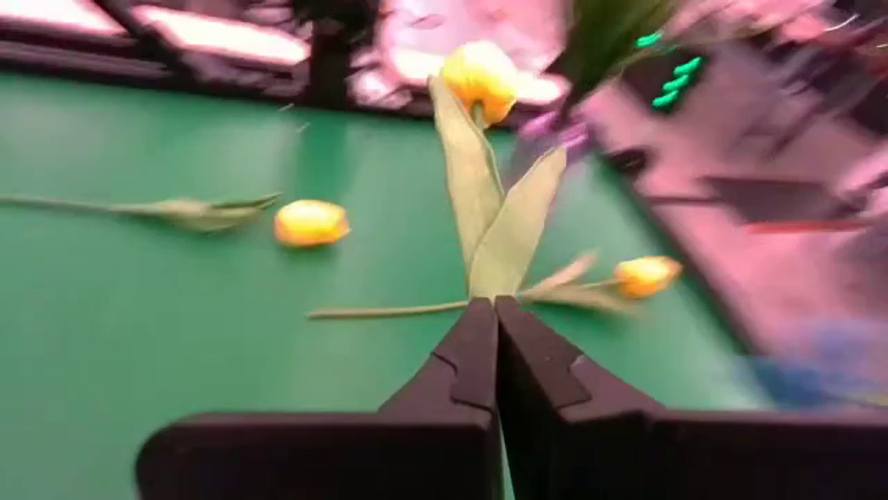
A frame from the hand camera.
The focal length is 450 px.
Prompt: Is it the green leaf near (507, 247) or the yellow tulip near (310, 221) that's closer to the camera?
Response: The green leaf.

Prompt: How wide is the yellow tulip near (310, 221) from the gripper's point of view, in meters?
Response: 0.034 meters.

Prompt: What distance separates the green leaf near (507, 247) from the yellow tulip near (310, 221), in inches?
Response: 9.2 inches.

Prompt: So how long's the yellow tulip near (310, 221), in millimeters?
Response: 55 millimeters.

